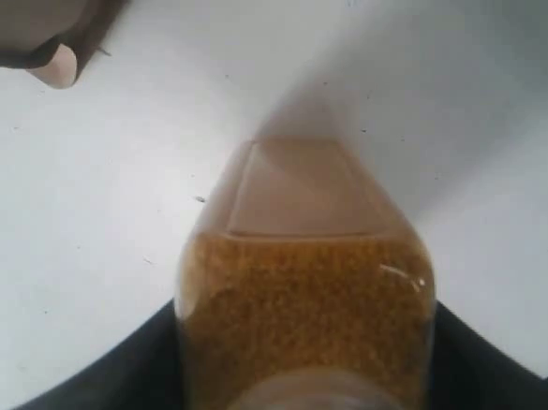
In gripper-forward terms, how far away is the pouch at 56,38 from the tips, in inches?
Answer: 2.9 inches
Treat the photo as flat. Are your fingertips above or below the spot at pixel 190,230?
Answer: below
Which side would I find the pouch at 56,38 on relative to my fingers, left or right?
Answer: left
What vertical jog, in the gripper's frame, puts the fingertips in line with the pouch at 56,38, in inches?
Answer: 2.7 inches up
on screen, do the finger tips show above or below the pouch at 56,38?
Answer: below
